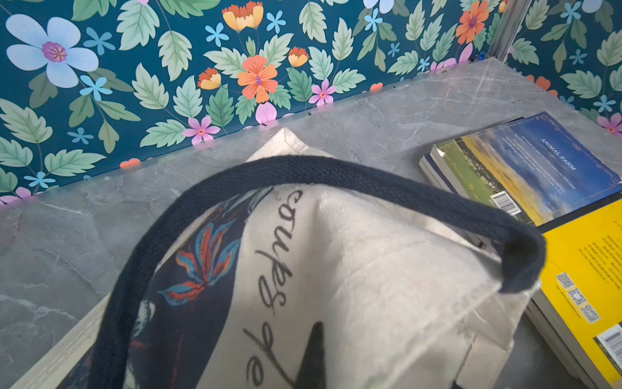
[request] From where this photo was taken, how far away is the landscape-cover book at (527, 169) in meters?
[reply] 0.355
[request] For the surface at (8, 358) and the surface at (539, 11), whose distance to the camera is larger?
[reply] surface at (539, 11)
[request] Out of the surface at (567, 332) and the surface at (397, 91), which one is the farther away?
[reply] surface at (397, 91)
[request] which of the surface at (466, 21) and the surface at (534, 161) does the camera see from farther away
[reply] surface at (466, 21)
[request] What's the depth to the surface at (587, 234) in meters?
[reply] 0.293
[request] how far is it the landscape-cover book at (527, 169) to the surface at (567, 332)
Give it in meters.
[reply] 0.187
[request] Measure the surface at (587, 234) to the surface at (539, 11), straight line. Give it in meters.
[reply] 0.491
